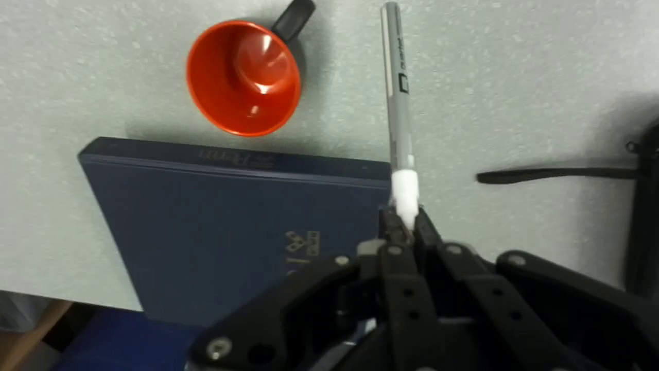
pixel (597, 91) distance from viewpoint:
0.351 m
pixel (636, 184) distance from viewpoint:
0.393 m
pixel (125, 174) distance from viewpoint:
0.356 m
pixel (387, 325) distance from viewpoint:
0.087 m
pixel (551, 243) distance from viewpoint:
0.443 m
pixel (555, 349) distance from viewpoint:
0.075 m
